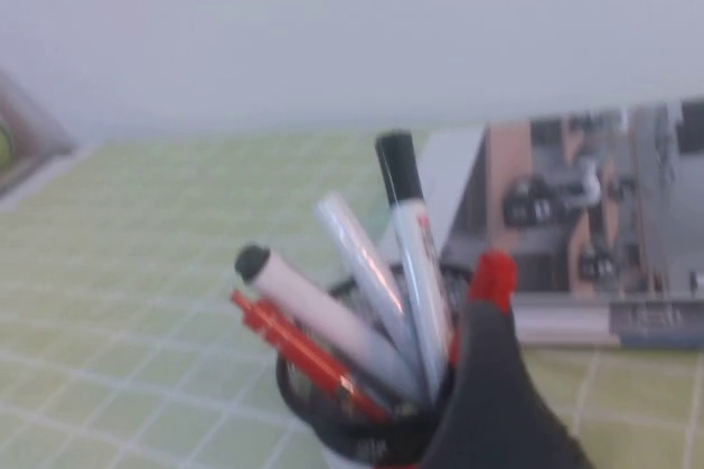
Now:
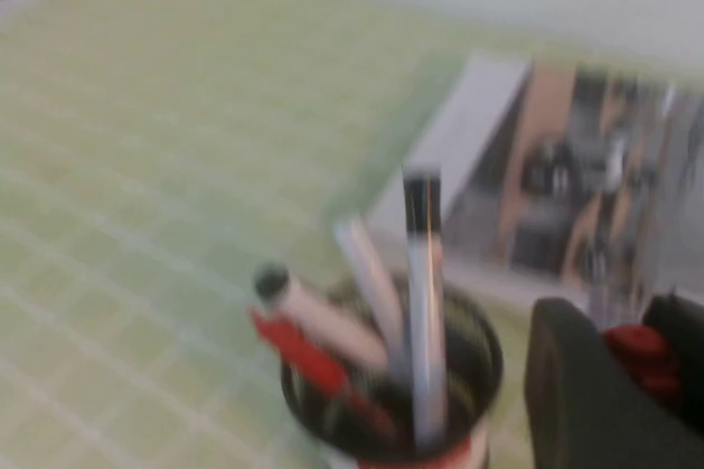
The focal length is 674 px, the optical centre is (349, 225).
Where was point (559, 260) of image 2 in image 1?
[563, 277]
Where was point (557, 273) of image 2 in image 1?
[566, 289]
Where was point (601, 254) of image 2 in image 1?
[605, 260]
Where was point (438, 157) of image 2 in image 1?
hidden
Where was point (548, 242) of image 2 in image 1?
[548, 263]
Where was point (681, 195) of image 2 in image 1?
[665, 189]
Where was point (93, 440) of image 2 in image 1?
out of view
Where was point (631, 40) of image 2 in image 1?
[574, 88]
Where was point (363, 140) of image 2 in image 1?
hidden
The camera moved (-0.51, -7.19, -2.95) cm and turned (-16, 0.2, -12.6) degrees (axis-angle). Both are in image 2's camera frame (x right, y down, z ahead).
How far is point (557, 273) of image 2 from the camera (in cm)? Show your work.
Match in image 1: (566, 289)
Lens distortion: small
Without the rotation = (566, 289) rotated by (16, -0.2, 12.6) degrees = (566, 147)
Disparity in y = 147 − 273 = -126 px
Pixels from centre = 147 − 225 = -78 px
Depth = (focal length × move down − pixels from centre × move ahead) ÷ disparity = (674 × (-7.19) − (-78) × (-2.95)) ÷ (-126) = (-4846.06 − 230.1) ÷ (-126) = -5076.16 ÷ (-126) = 40.3 cm
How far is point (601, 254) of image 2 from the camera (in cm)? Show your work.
Match in image 1: (605, 260)
Lens distortion: small
Without the rotation = (605, 260) rotated by (16, -0.2, 12.6) degrees = (613, 127)
Disparity in y = 127 − 254 = -127 px
Pixels from centre = 127 − 225 = -98 px
Depth = (focal length × move down − pixels from centre × move ahead) ÷ disparity = (674 × (-7.19) − (-98) × (-2.95)) ÷ (-127) = (-4846.06 − 289.1) ÷ (-127) = -5135.16 ÷ (-127) = 40.4 cm
